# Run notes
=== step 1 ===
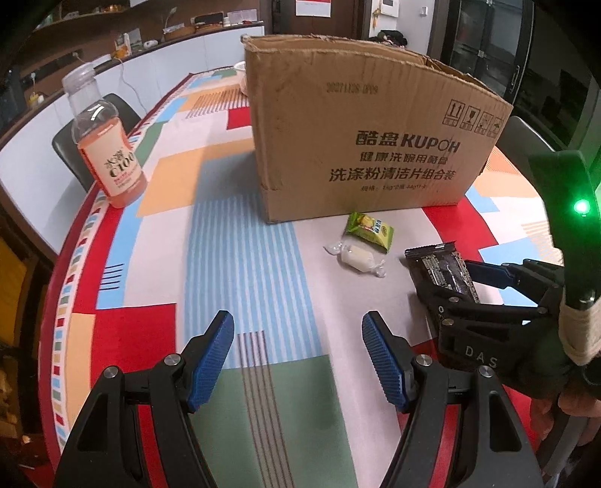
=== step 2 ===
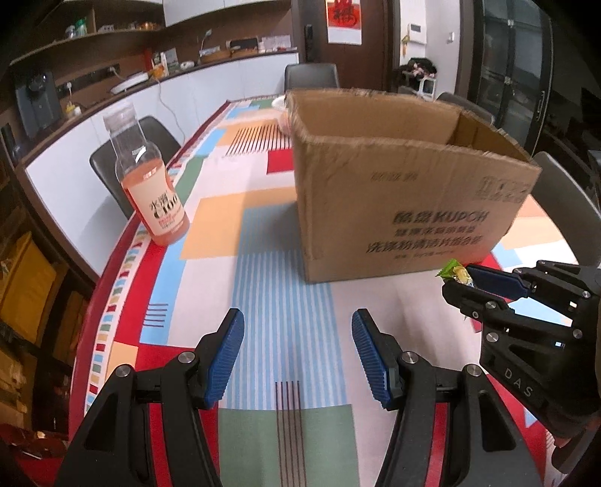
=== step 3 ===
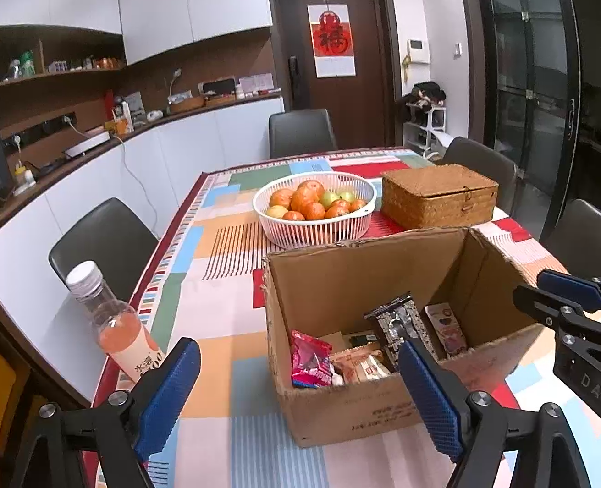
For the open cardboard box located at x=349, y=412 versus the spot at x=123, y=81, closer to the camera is the open cardboard box located at x=349, y=412.
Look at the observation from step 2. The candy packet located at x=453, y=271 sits 14.5 centimeters from the camera.
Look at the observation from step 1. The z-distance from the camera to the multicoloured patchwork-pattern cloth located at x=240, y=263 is 18.6 centimeters.
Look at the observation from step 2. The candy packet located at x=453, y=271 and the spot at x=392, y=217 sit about 6.3 centimeters from each other.
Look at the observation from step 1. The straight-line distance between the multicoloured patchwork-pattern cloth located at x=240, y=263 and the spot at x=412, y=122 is 17.3 centimeters.
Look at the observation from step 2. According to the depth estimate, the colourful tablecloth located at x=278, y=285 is 23.1 centimeters from the camera.
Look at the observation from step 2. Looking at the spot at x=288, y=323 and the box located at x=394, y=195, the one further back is the spot at x=288, y=323.
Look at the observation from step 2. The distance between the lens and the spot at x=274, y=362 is 18.1 centimeters.
